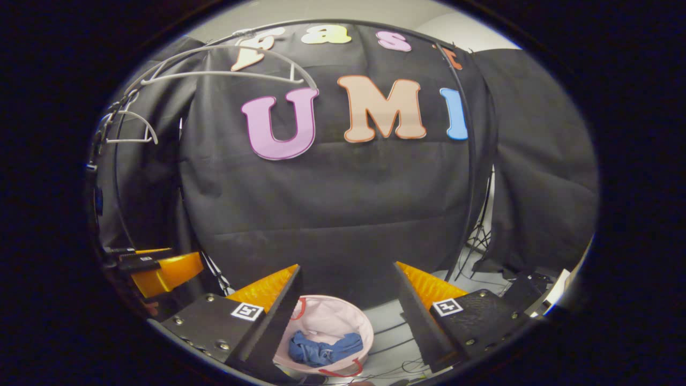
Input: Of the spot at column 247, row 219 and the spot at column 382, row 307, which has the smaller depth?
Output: The spot at column 247, row 219 sits closer.
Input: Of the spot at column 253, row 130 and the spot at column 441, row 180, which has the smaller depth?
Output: The spot at column 253, row 130 sits closer.
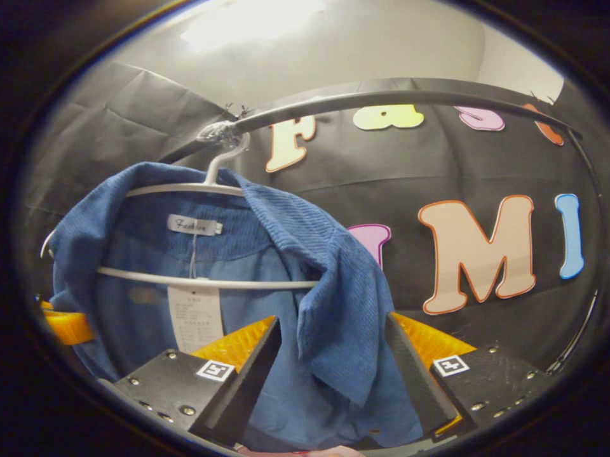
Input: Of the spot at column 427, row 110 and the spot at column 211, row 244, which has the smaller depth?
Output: The spot at column 211, row 244 sits closer.
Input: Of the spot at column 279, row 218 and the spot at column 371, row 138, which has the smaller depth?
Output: The spot at column 279, row 218 sits closer.
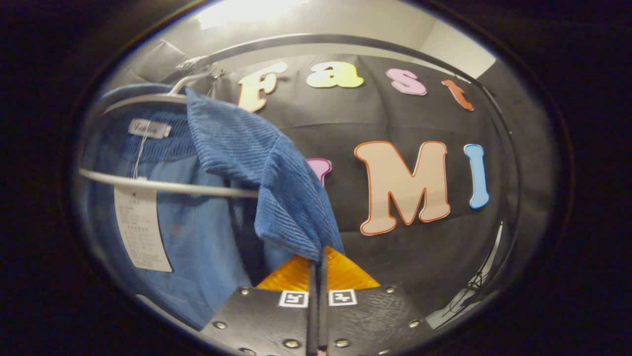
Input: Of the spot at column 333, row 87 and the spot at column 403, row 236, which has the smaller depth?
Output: The spot at column 403, row 236 sits closer.
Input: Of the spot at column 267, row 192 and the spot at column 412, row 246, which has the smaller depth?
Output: The spot at column 267, row 192 sits closer.
